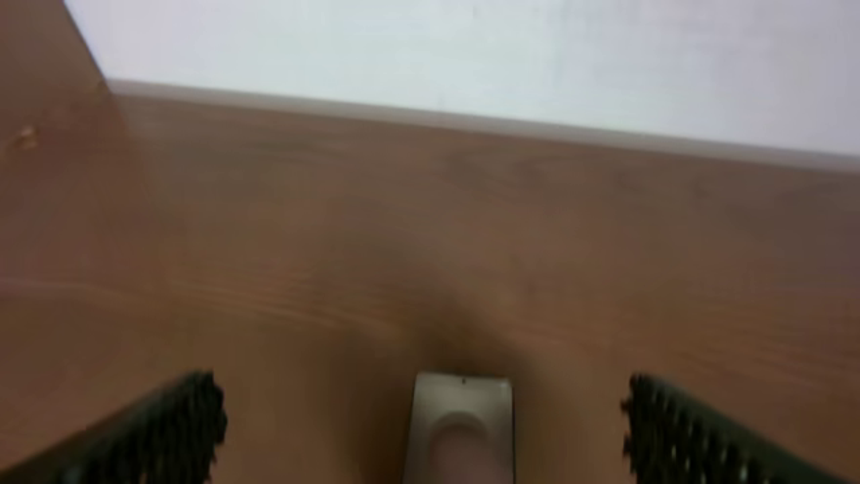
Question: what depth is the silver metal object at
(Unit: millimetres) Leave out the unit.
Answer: 329

